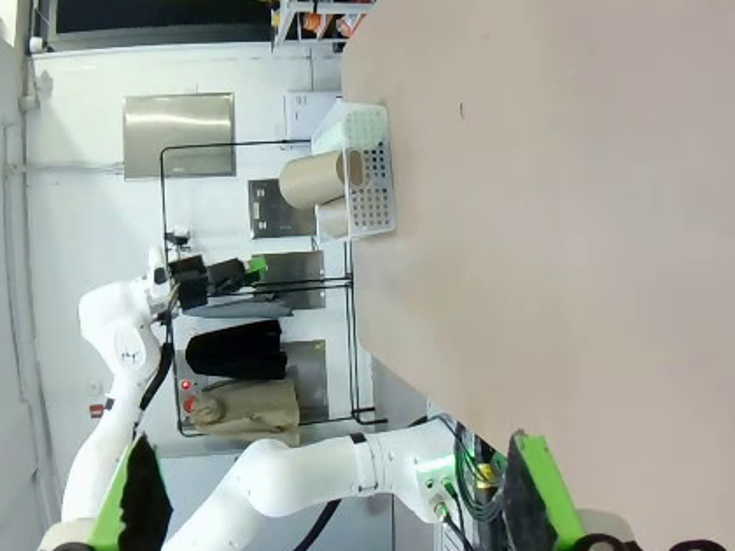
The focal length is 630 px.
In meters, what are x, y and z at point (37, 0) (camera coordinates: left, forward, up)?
(2.345, 3.824, 1.977)

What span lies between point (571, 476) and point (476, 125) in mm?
354

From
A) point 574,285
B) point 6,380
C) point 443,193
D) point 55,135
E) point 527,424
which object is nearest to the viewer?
point 574,285

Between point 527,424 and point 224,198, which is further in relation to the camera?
point 224,198

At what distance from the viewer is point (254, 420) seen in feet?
13.41

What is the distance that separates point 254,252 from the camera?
4334mm

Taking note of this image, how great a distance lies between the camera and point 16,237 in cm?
373.2

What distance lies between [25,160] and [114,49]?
99.8cm

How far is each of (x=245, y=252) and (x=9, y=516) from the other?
237.5 cm

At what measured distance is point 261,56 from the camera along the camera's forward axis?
167.09 inches

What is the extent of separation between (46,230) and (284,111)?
6.119 ft

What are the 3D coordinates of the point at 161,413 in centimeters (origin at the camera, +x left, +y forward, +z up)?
(141.6, 418.1, -96.8)

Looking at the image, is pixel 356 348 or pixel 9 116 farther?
pixel 356 348

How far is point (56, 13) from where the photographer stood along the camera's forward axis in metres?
3.87

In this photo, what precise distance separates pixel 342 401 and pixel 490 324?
401.4 centimetres

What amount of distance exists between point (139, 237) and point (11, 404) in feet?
4.71

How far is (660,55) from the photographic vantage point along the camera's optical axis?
1.147ft

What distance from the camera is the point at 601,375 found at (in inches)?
17.68

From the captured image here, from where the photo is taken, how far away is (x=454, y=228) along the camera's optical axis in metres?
0.72

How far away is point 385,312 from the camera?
1045mm

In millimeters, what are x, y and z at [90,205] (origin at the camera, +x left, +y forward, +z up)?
(1896, 4049, 477)

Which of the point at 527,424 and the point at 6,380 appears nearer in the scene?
the point at 527,424

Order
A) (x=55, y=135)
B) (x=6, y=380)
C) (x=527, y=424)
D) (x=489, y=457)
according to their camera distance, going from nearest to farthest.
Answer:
(x=527, y=424) < (x=489, y=457) < (x=6, y=380) < (x=55, y=135)
